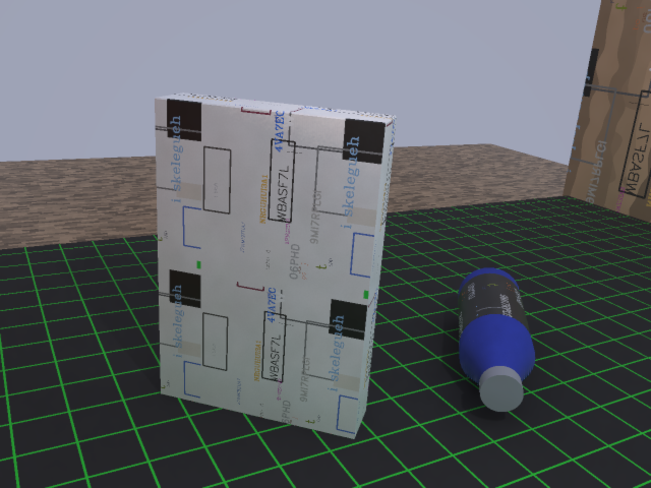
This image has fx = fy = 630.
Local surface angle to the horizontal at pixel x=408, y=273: 0°
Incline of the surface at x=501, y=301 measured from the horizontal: 5°
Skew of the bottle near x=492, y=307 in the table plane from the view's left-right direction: 79°
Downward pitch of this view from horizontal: 19°
